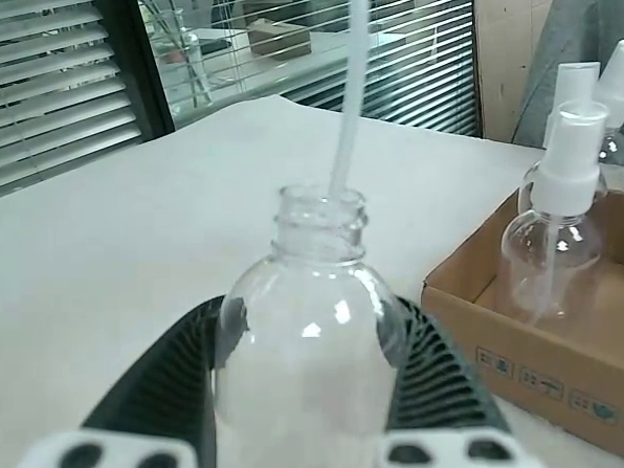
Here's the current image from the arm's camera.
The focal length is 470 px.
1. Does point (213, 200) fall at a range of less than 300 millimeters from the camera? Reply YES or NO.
NO.
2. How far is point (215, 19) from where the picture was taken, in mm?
815 millimeters.
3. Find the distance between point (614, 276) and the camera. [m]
0.316 meters.
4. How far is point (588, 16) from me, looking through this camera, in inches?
17.5 inches.
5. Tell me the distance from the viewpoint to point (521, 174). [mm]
459 millimeters.
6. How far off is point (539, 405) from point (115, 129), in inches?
26.4 inches.
